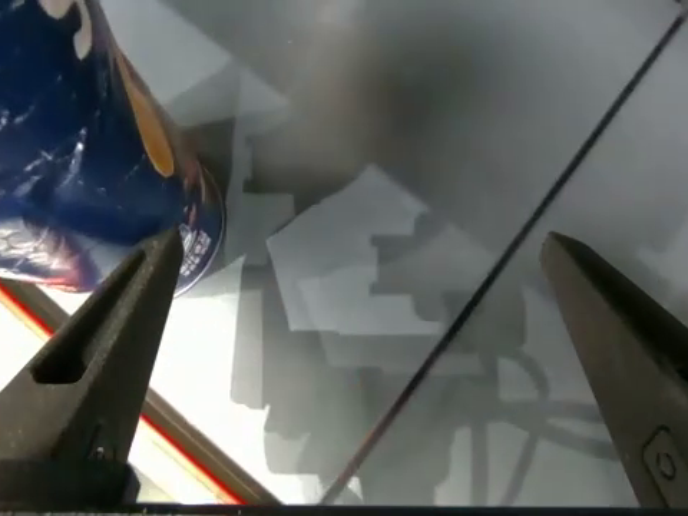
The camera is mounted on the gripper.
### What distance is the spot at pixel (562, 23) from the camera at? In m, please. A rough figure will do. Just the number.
0.24

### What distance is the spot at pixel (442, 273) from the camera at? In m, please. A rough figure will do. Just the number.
0.20

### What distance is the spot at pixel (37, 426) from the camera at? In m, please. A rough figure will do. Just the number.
0.07

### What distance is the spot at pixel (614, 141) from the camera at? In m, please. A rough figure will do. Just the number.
0.23

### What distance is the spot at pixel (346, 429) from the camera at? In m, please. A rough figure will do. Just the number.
0.18

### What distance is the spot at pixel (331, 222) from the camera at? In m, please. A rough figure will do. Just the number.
0.20

